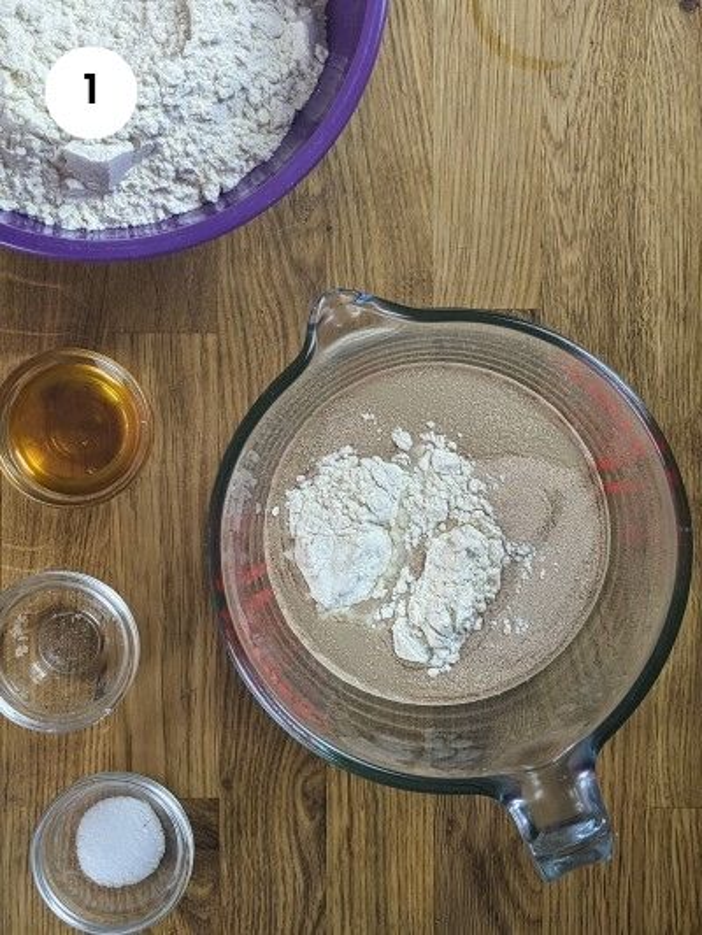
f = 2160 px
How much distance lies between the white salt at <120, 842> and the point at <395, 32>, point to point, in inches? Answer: 15.3 in
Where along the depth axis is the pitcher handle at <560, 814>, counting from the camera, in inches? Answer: 33.7 in
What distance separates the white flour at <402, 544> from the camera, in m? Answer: 0.931 m
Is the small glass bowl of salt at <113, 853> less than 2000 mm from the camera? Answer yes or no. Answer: Yes
